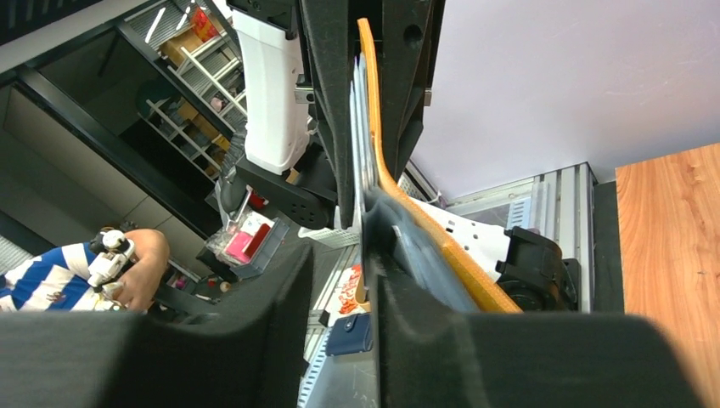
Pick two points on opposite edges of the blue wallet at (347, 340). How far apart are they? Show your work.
Physical size ≈ 7.1 cm
Edge pixels: (346, 317), (349, 353)
Size in pixels = sqrt((349 - 346)^2 + (353 - 317)^2) = 36 px
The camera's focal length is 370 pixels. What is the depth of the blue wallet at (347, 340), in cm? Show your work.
Distance = focal length * physical size / size in pixels = 370 * 7.1 / 36 = 73.0 cm
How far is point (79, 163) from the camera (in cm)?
366.7
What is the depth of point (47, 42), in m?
3.237
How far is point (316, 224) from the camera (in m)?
0.435
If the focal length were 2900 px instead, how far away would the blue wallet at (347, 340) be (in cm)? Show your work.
Distance = focal length * physical size / size in pixels = 2900 * 7.1 / 36 = 571.9 cm
